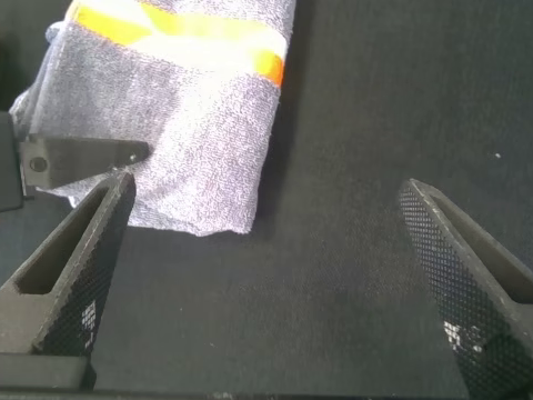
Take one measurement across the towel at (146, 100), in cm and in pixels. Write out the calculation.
Real size ≈ 15.7 cm
Edges: (35, 80), (271, 123)
Apparent size = sqrt((271 - 35)^2 + (123 - 80)^2) = 240 px
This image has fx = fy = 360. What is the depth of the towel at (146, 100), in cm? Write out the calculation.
Depth = focal length * real size / apparent size = 360 * 15.7 / 240 = 23.6 cm
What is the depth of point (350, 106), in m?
0.255
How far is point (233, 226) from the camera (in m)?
0.252
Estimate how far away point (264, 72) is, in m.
0.238
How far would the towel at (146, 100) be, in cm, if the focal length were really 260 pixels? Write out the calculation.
Depth = focal length * real size / apparent size = 260 * 15.7 / 240 = 17.0 cm
